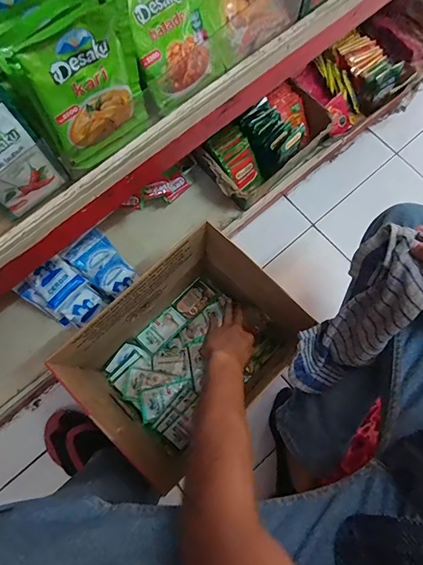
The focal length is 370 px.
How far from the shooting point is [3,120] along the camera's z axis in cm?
27.1

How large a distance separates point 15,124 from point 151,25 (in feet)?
0.50

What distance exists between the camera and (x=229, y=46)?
38.4 cm

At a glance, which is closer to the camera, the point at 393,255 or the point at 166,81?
the point at 166,81

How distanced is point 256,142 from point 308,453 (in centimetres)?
58.5

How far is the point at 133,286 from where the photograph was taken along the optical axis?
566 mm

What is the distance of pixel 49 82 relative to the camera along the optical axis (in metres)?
0.27

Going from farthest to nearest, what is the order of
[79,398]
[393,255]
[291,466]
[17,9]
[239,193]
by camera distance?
[239,193], [291,466], [79,398], [393,255], [17,9]

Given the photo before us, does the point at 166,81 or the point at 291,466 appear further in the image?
the point at 291,466

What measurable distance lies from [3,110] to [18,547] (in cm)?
31.7

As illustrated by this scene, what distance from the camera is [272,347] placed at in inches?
32.21

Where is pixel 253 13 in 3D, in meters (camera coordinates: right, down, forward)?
(0.044, -0.277, 0.387)

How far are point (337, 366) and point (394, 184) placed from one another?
0.60 metres

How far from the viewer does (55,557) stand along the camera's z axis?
0.27 m

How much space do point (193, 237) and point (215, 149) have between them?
9.96 inches

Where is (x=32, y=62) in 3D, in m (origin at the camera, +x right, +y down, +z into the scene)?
(-0.121, -0.148, 0.252)

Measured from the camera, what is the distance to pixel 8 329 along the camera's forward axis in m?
0.77

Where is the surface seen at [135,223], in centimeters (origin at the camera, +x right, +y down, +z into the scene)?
(-16.8, -13.0, 81.8)

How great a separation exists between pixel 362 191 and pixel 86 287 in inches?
28.15

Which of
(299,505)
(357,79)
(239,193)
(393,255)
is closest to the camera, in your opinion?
(299,505)

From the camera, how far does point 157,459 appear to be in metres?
0.62

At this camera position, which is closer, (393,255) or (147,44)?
(147,44)

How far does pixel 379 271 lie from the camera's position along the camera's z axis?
0.46 m
